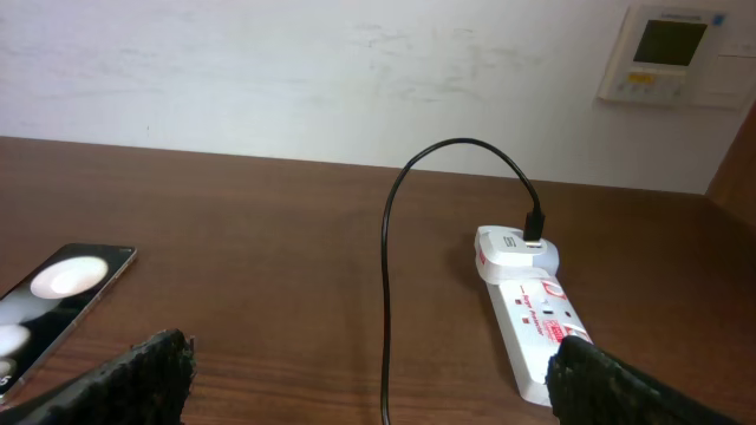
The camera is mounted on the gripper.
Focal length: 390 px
How far is the phone from the end of the gripper fingers? Reply in plain English.

The distance from the fingertips to the phone is 35.1 cm.

